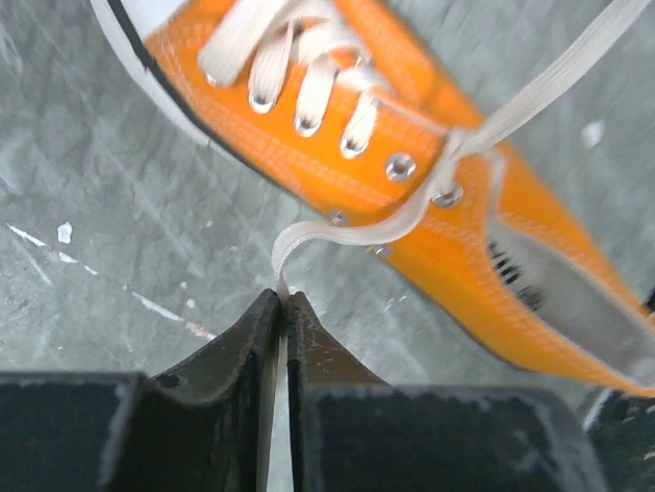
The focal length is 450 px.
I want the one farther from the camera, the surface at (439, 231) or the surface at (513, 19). the surface at (513, 19)
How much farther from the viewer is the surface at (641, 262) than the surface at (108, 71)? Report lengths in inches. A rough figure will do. 2 inches
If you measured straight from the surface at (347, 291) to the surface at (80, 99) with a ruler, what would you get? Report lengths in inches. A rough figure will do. 5 inches
